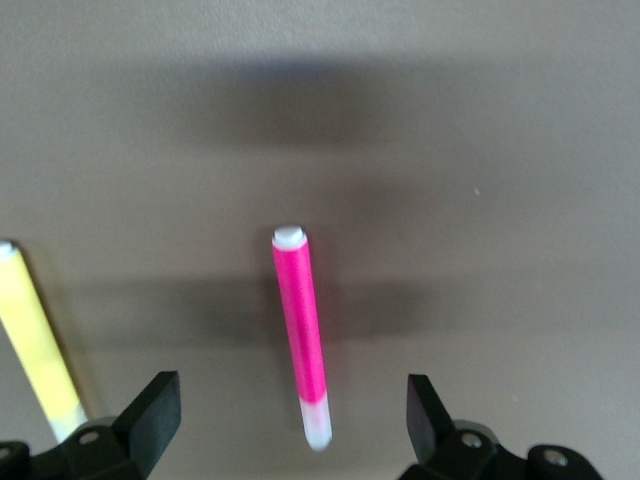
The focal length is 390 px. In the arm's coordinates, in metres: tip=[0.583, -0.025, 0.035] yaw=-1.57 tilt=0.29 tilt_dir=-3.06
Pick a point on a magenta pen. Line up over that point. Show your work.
Magenta pen: at (301, 331)
Going straight down, the gripper lands at: (298, 340)
Offset right in the image ~ 0.002 m
Offset up in the image ~ 0.006 m
Image right, in the arm's axes = (cos(yaw), sin(yaw)) = (cos(-1.57), sin(-1.57)) = (0.001, -1.000)
Image up, in the arm's axes = (-sin(yaw), cos(yaw)) = (1.000, 0.001)
Move = offset right * image right + offset up * image up = 0.002 * (0.001, -1.000) + 0.006 * (1.000, 0.001) = (0.006, -0.002) m
New position = tip + move = (0.583, -0.025) + (0.006, -0.002) = (0.589, -0.027) m
Distance to move = sqrt(0.006**2 + (-0.002)**2) = 0.006 m
Lined up to begin with (within 0.02 m)? 0.006 < 0.02, so yes
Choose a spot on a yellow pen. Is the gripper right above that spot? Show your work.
Yellow pen: at (35, 346)
Going straight down, the gripper lands at: (298, 340)
Offset right in the image ~ -0.127 m
Offset up in the image ~ 0.000 m
Image right, in the arm's axes = (cos(yaw), sin(yaw)) = (cos(-1.57), sin(-1.57)) = (0.001, -1.000)
Image up, in the arm's axes = (-sin(yaw), cos(yaw)) = (1.000, 0.001)
Move = offset right * image right + offset up * image up = -0.127 * (0.001, -1.000) + 0.000 * (1.000, 0.001) = (0.000, 0.127) m
New position = tip + move = (0.583, -0.025) + (0.000, 0.127) = (0.583, 0.102) m
Distance to move = sqrt(0.000**2 + 0.127**2) = 0.127 m
Lined up (within 0.02 m)? 0.127 >= 0.02, so no
